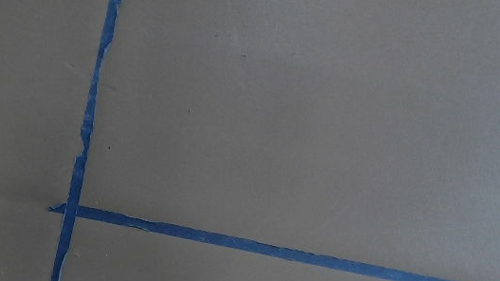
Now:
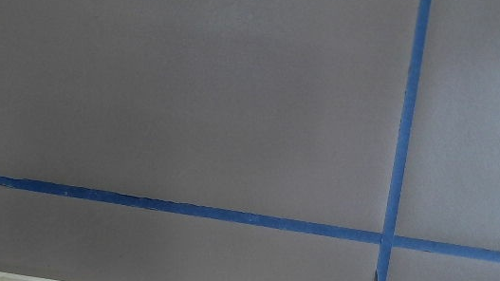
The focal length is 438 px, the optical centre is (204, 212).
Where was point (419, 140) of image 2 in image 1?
out of view
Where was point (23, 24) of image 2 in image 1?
[166, 59]
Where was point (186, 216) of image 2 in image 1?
[326, 269]
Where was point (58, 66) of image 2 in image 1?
[201, 106]
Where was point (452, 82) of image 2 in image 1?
out of view
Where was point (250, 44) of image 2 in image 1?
[403, 92]
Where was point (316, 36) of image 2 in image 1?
[471, 87]
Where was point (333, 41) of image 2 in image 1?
[489, 93]
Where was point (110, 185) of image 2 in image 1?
[249, 233]
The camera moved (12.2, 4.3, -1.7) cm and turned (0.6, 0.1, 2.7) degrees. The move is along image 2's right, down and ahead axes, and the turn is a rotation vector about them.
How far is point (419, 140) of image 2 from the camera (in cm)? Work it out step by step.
In image 1: out of view, so can't triangulate
Estimated depth ≈ 39.2 cm
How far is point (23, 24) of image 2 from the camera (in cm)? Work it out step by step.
In image 1: (166, 59)
Lens distortion: small
Without the rotation = (166, 59) rotated by (-0.6, -0.1, -2.7) degrees = (158, 66)
Disparity in x = 158 − 23 = 135 px
Pixels from centre = 158 − 204 = -46 px
Depth = (focal length × move right − pixels from centre × move ahead) / disparity = (438 × 12.2 − (-46) × (-1.7)) / 135 = (5343.6 − 78.2) / 135 = 5265.4 / 135 = 39.0 cm
